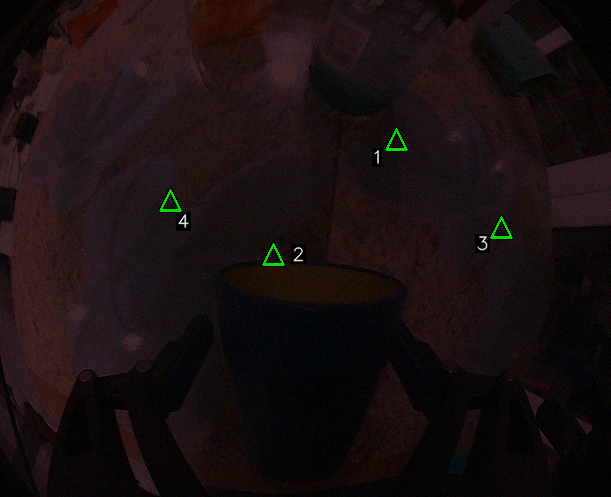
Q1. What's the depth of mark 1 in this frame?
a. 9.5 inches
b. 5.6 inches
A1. b. 5.6 inches

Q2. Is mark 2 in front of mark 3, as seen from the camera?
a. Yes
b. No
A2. a. Yes

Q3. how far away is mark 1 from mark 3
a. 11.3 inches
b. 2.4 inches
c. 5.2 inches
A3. c. 5.2 inches

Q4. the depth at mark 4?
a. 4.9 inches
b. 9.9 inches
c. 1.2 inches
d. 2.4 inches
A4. a. 4.9 inches

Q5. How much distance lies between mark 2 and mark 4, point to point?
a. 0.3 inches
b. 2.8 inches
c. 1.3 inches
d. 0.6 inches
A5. b. 2.8 inches

